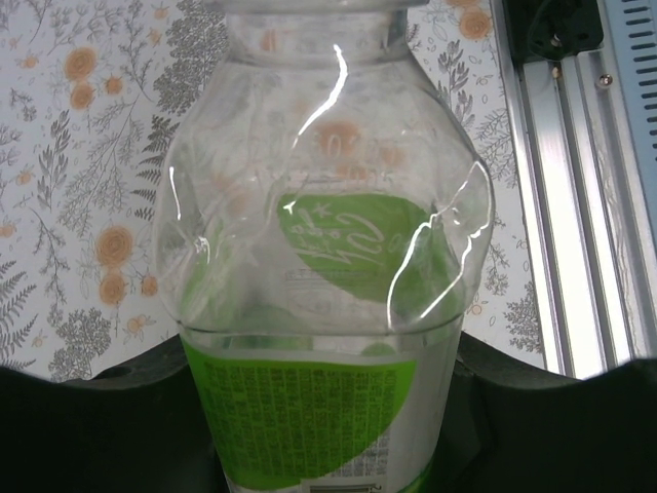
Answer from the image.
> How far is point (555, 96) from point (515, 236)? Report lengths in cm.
12.7 centimetres
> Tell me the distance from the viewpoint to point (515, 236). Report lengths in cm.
32.1 centimetres
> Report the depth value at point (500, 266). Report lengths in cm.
31.9 centimetres
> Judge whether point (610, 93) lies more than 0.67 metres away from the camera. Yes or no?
no
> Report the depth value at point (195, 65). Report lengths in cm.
40.8 centimetres
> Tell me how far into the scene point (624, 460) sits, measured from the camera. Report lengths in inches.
1.1 inches
